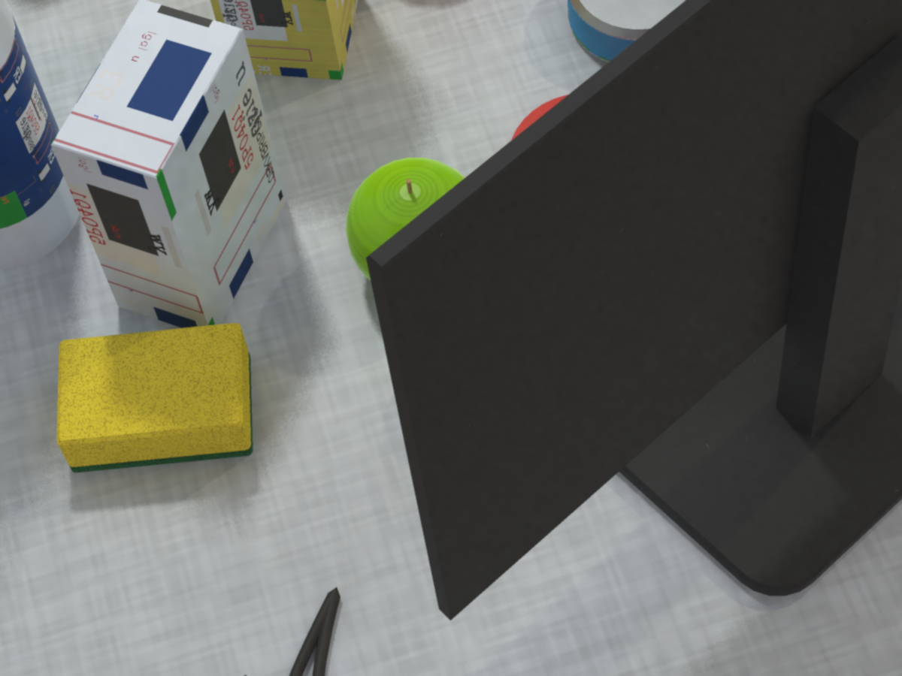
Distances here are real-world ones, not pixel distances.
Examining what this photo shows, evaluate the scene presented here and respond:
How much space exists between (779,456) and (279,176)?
323 millimetres

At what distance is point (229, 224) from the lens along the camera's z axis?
114.1 cm

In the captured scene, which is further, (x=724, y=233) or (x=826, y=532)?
(x=826, y=532)

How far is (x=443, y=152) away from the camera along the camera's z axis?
1221 millimetres

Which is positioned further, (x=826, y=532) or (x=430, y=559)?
(x=826, y=532)

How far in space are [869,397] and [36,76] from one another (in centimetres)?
47.8

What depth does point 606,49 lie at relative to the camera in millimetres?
1230

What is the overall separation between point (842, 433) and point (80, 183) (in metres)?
0.416

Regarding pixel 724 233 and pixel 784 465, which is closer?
pixel 724 233

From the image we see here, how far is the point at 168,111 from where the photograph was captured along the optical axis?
1051 mm

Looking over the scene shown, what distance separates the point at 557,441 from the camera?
922 mm

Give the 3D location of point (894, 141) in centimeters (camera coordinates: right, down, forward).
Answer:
(18.9, -8.4, 89.8)

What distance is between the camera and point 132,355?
1.128 m

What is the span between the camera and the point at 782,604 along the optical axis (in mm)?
1067

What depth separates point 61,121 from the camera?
4.113 feet

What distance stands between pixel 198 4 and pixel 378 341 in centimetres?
26.9

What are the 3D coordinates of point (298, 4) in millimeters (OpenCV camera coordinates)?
(-87, -190, 1194)
